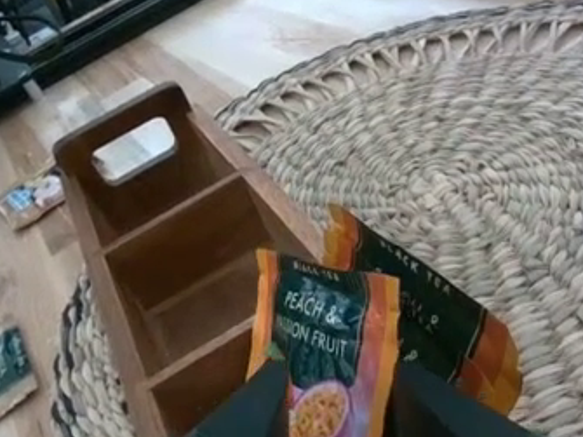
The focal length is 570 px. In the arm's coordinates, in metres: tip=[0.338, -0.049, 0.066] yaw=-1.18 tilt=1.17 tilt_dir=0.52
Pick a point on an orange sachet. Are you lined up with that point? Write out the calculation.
Orange sachet: at (321, 385)
Where the gripper would land if it went straight down: (352, 409)
Error right in the picture ~ -0.006 m
Error up in the picture ~ 0.008 m
Picture right, in the arm's axes = (cos(yaw), sin(yaw)) = (cos(-1.18), sin(-1.18)) = (0.381, -0.925)
Picture up, in the arm's axes = (-sin(yaw), cos(yaw)) = (0.925, 0.381)
Move = error right * picture right + error up * picture up = -0.006 * (0.381, -0.925) + 0.008 * (0.925, 0.381) = (0.005, 0.009) m
Target = tip + move = (0.338, -0.049) + (0.005, 0.009) = (0.343, -0.040) m
Distance to move = sqrt(0.005**2 + 0.009**2) = 0.010 m
Lined up (within 0.02 m)? 0.010 < 0.02, so yes
